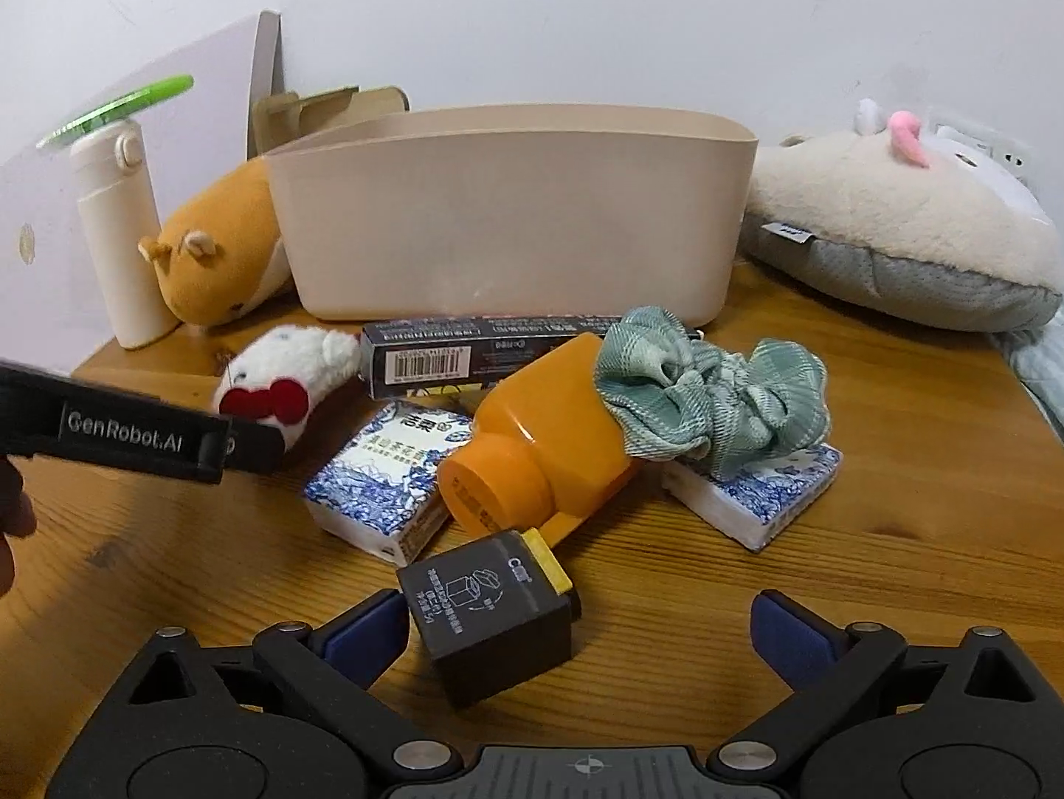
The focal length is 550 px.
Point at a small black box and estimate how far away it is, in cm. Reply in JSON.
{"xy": [491, 626], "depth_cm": 13.2}
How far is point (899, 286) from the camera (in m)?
0.29
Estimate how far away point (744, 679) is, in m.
0.15
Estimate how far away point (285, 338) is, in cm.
21.1
